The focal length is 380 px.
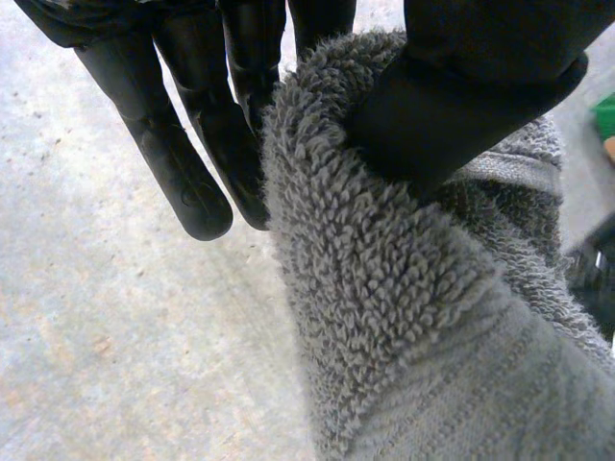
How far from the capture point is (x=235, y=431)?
68.9cm

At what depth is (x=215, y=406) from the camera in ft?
2.26

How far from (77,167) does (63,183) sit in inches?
1.53

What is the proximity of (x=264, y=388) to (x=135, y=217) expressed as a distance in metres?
0.41

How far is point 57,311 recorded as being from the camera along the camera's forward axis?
644 mm

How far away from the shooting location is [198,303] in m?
0.72

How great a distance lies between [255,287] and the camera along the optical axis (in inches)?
30.08

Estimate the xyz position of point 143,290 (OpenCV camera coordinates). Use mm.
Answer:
(-306, 106, 697)

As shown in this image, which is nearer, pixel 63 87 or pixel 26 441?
pixel 26 441

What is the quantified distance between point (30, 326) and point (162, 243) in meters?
0.25

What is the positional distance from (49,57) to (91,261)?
0.40 m

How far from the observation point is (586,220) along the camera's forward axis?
108.3 centimetres

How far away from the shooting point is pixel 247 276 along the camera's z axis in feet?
2.51

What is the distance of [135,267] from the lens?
2.300 ft

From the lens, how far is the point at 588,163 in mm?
1112

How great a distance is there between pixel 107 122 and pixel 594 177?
51.35 inches

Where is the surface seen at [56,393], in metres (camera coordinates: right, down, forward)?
(-0.417, 0.265, 0.618)

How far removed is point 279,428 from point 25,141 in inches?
27.77

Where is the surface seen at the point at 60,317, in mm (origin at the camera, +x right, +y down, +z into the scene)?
(-428, 144, 644)
